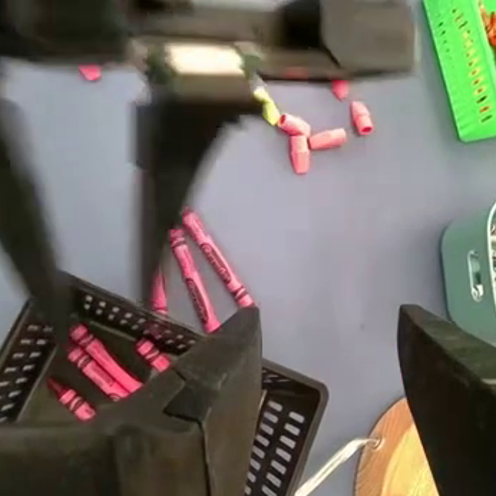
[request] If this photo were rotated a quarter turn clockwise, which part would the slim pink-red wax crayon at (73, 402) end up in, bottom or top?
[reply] Top
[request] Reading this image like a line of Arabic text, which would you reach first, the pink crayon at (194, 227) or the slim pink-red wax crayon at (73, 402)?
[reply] The pink crayon
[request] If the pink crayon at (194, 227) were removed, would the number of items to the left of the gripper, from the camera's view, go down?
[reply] Yes
